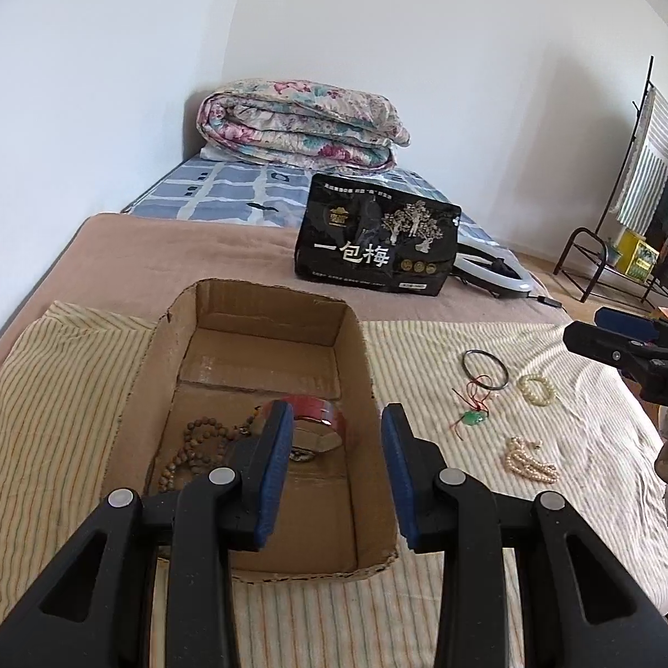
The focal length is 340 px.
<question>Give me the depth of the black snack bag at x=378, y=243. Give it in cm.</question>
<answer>48.0 cm</answer>
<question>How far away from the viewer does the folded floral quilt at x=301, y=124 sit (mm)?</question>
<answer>1010 mm</answer>
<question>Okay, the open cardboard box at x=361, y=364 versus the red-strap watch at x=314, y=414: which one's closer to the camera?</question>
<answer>the red-strap watch</answer>
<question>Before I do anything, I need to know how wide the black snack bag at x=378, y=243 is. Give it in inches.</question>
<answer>5.9 in</answer>
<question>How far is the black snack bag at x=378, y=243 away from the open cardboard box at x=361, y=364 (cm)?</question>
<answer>24.6 cm</answer>
